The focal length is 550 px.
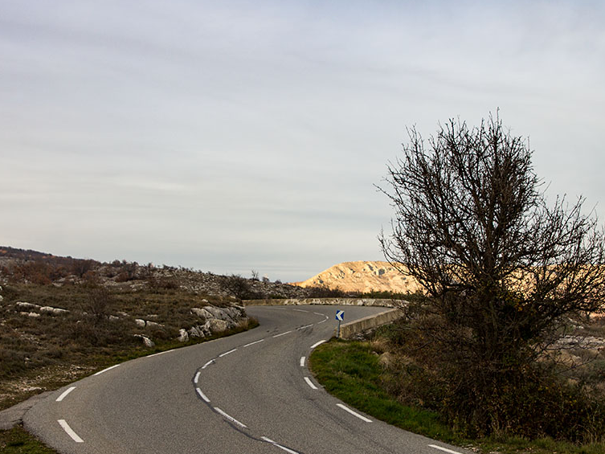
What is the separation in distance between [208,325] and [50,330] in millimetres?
9294

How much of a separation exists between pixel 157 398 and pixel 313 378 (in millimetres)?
5657

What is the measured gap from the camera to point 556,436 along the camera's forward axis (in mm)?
12208

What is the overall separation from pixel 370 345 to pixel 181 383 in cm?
1243

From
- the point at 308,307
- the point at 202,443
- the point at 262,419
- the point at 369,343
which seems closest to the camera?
the point at 202,443

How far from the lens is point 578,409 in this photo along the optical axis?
12.7 meters

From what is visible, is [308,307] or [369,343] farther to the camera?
[308,307]

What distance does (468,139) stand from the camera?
43.9 ft

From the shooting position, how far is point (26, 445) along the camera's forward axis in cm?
1017

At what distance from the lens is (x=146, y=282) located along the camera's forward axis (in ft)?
178

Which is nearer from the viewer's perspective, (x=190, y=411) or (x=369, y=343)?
(x=190, y=411)

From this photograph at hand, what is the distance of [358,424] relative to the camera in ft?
40.3

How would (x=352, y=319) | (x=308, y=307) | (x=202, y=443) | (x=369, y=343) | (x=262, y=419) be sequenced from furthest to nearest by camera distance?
(x=308, y=307) > (x=352, y=319) > (x=369, y=343) > (x=262, y=419) > (x=202, y=443)

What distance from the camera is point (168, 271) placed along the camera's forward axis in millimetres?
68470

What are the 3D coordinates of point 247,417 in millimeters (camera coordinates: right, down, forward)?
(-1282, 4405, 12542)

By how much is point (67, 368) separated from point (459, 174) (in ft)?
48.9

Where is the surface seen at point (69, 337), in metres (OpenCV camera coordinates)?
(-9.98, 4.76, 23.30)

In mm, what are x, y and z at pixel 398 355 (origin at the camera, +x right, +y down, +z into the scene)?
(4117, 5518, 23469)

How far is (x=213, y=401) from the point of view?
14.1 meters

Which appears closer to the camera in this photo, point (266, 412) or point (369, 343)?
point (266, 412)

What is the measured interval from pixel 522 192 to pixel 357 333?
19.0 m

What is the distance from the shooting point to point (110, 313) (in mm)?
28672

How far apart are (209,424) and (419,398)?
6791 millimetres
